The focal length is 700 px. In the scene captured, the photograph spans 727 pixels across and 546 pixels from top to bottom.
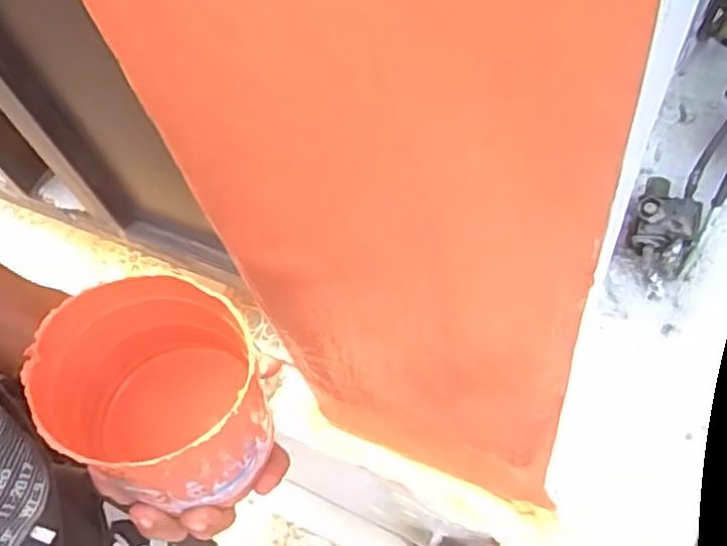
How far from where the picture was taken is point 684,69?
652 millimetres

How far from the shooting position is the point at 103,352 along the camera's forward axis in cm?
32.0

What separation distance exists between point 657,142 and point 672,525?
326mm

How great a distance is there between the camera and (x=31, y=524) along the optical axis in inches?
13.76

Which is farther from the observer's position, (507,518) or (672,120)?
(672,120)

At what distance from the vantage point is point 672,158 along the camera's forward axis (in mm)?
609

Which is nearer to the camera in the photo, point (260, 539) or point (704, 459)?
point (704, 459)

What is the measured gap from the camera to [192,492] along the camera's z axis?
32.8 centimetres

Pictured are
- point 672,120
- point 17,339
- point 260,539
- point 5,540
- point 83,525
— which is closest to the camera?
point 5,540

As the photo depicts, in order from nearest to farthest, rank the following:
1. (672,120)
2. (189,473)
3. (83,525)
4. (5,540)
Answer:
(189,473), (5,540), (83,525), (672,120)

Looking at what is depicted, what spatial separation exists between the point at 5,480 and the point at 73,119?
9.61 inches

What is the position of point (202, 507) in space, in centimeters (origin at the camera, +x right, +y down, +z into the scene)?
(-8.1, 11.8, 35.3)

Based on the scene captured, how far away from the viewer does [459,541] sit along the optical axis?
0.59 meters

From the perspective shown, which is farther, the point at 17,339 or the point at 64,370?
the point at 17,339

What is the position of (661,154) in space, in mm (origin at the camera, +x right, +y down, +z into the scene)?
(258, -102, 606)

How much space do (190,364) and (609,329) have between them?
0.32m

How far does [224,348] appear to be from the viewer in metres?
0.38

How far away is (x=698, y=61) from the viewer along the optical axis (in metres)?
0.66

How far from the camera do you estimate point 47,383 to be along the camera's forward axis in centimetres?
29.5

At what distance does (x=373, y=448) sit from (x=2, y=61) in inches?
14.65

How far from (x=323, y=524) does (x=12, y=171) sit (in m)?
0.90

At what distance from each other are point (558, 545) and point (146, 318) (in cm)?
33.2

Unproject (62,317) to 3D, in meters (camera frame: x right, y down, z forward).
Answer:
(-0.125, 0.019, 0.290)
